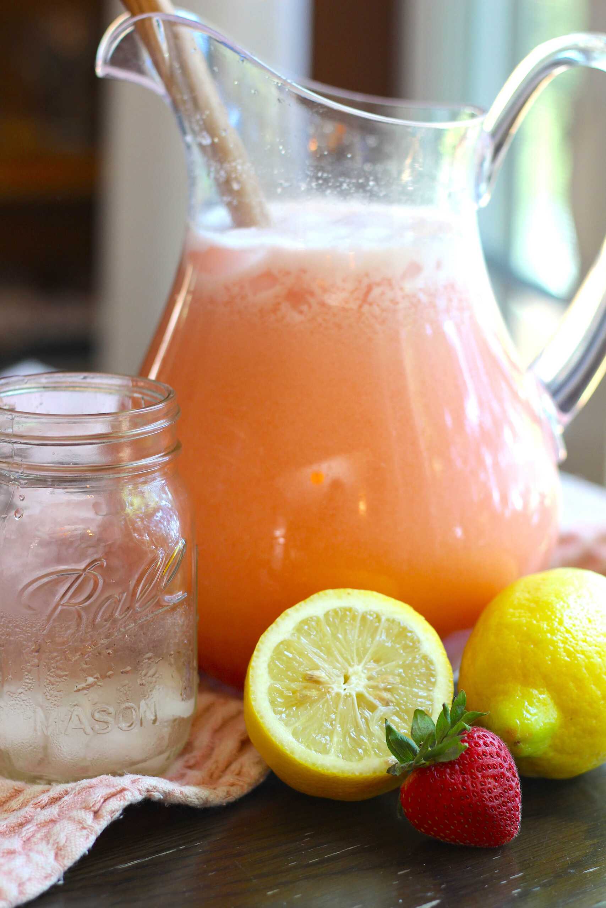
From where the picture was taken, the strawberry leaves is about 42.0 centimetres away.
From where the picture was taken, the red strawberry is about 41.3 centimetres away.
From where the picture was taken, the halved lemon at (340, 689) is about 44.6 centimetres away.
